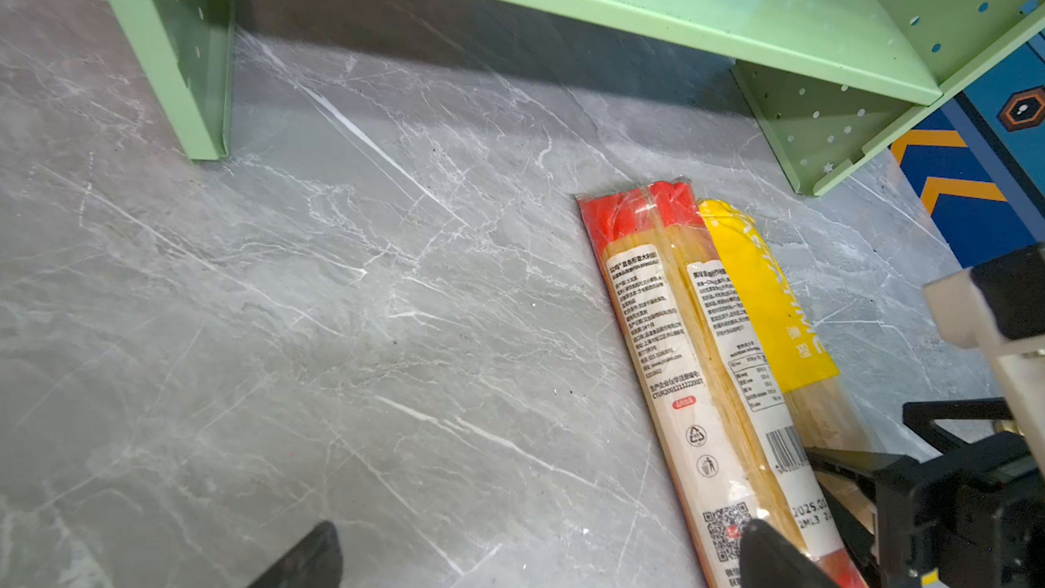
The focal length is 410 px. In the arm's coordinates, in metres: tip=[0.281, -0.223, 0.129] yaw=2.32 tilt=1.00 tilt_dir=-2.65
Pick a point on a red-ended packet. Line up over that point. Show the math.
Red-ended packet: pixel (657, 332)
Going straight down, the gripper lands at: (443, 547)
Offset right in the image ≈ 0.116 m
Offset up in the image ≈ 0.109 m
Image right, in the arm's axes = (cos(yaw), sin(yaw)) = (cos(2.32), sin(2.32)) = (-0.681, 0.732)
Image up, in the arm's axes = (-sin(yaw), cos(yaw)) = (-0.732, -0.681)
Move = offset right * image right + offset up * image up = 0.116 * (-0.681, 0.732) + 0.109 * (-0.732, -0.681) = (-0.159, 0.011) m
New position = tip + move = (0.281, -0.223) + (-0.159, 0.011) = (0.122, -0.212) m
Distance to move = sqrt((-0.159)^2 + 0.011^2) = 0.159 m
Lined up to begin with (within 0.02 m)? 0.159 >= 0.02, so no
